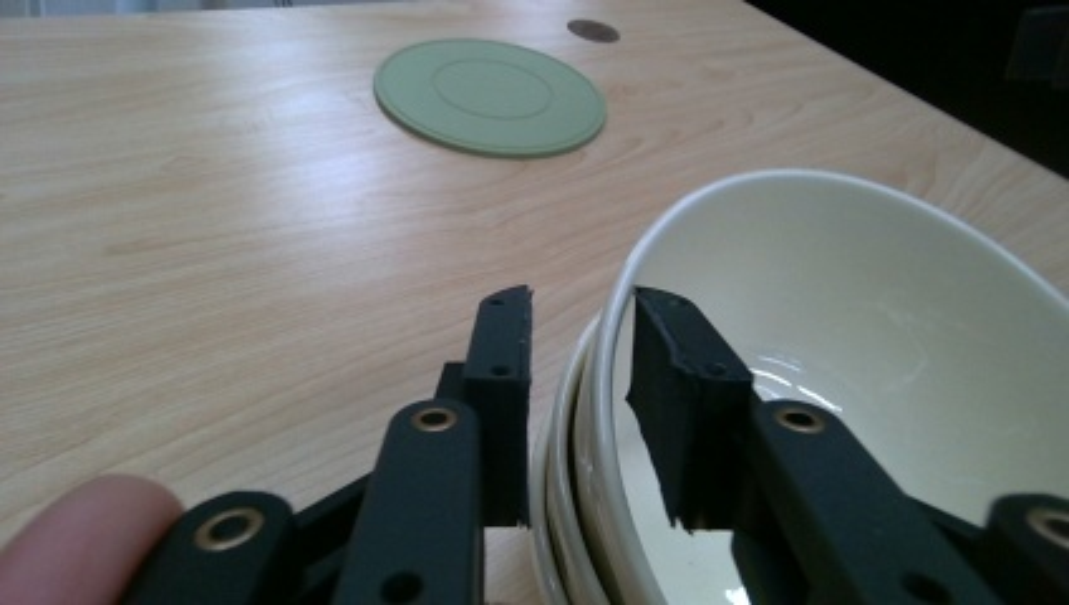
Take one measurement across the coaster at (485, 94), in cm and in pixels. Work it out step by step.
True span ≈ 15.4 cm
Edge pixels: (377, 82), (604, 114)
Span in the image = sqrt((604 - 377)^2 + (114 - 82)^2) = 229 px
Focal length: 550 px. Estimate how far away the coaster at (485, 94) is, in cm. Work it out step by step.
Depth = focal length * true span / span in the image = 550 * 15.4 / 229 = 37.0 cm
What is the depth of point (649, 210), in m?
0.322
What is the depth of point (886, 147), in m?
0.435
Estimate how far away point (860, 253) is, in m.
0.142
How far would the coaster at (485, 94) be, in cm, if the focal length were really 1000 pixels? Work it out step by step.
Depth = focal length * true span / span in the image = 1000 * 15.4 / 229 = 67.2 cm
